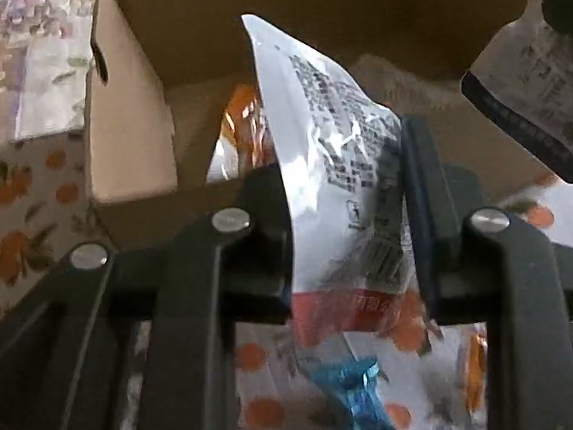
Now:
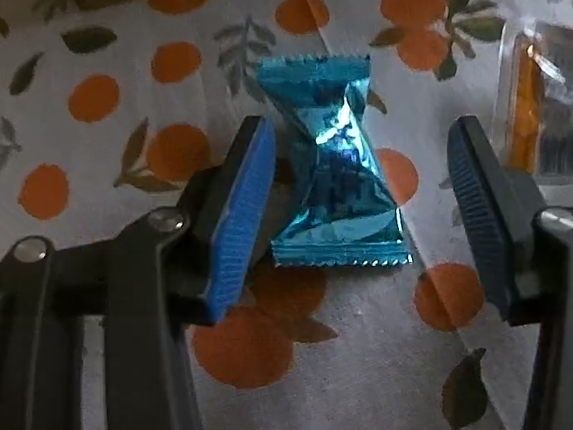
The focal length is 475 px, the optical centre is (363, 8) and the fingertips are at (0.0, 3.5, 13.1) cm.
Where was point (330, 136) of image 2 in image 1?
[358, 407]
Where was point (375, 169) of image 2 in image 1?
[385, 417]
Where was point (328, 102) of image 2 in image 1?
[355, 387]
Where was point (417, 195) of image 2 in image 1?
[411, 425]
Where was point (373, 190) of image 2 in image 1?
[385, 428]
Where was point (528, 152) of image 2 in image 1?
[476, 399]
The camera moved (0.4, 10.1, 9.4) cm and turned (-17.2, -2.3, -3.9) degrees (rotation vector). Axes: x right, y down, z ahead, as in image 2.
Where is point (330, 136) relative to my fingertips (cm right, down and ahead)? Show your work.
In image 1: (358, 407)
Lens distortion: too large to triangulate
Estimated depth: about 12.8 cm
Right of the camera = (x - centre x) * depth / focal length = (330 - 363) * 12.8 / 475 = -0.9 cm
Down from the camera = (y - centre y) * depth / focal length = (136 - 8) * 12.8 / 475 = 3.4 cm
From the fingertips = (right, down, depth) - fingertips = (-0.9, 3.4, 12.8) - (0.0, 3.5, 13.1) = (-0.9, -0.1, -0.3) cm
Between the fingers? yes
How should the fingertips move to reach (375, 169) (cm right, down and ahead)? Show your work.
In image 1: (385, 417)
Lens distortion: too large to triangulate
Estimated depth: about 13.0 cm
Right of the camera: about 0.4 cm
Down from the camera: about 4.6 cm
From the fingertips = (right, down, depth) - fingertips = (0.4, 4.6, 13.0) - (0.0, 3.5, 13.1) = (0.4, 1.1, -0.1) cm
Between the fingers? maybe
